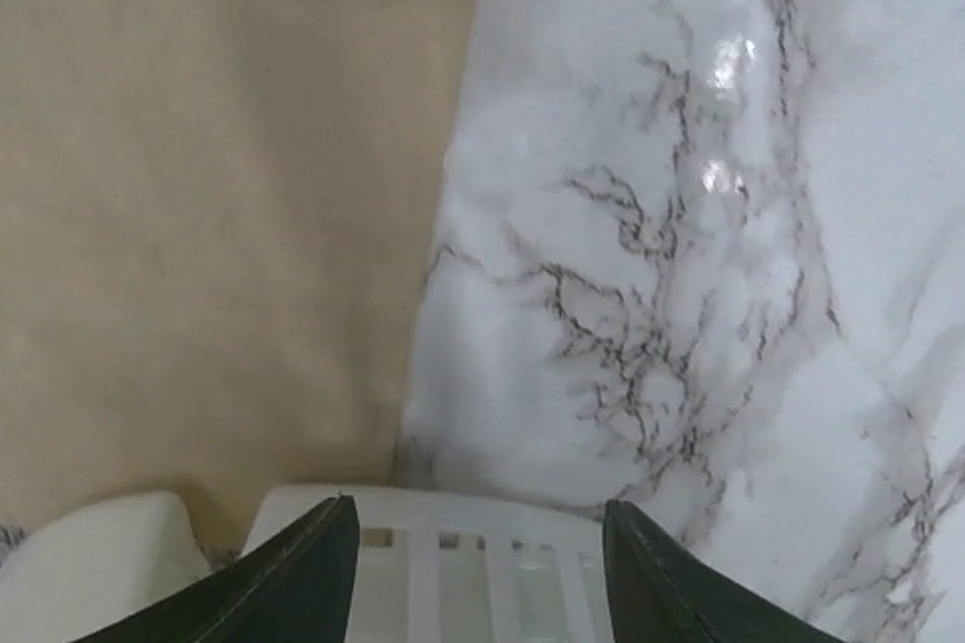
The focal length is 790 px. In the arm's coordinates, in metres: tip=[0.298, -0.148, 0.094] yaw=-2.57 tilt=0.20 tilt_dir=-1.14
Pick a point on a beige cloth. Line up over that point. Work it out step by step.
Beige cloth: pixel (154, 146)
Going straight down, the gripper lands at: (477, 305)
Error right in the picture ≈ -0.070 m
Error up in the picture ≈ 0.046 m
Picture right, in the arm's axes = (cos(yaw), sin(yaw)) = (cos(-2.57), sin(-2.57)) = (-0.841, -0.541)
Picture up, in the arm's axes = (-sin(yaw), cos(yaw)) = (0.541, -0.841)
Move = error right × picture right + error up × picture up = -0.070 × (-0.841, -0.541) + 0.046 × (0.541, -0.841) = (0.084, -0.001) m
New position = tip + move = (0.298, -0.148) + (0.084, -0.001) = (0.382, -0.149) m
Length of the move = √(0.084² + (-0.001)²) = 0.084 m
Lined up already (within 0.02 m)? 0.084 ≥ 0.02, so no
